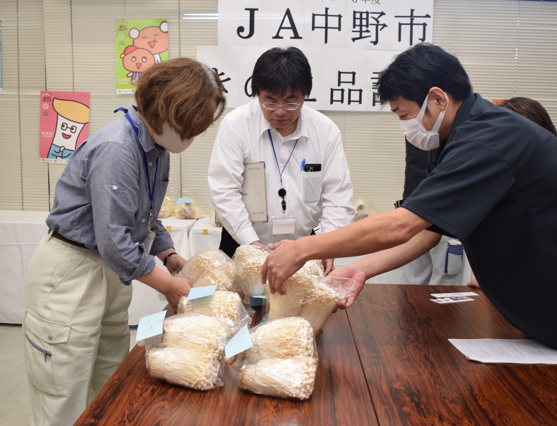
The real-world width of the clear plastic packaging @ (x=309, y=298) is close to 0.23 m.
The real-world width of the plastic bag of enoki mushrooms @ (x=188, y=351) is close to 0.19 m.
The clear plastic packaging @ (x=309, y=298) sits 1.55 m from the camera.
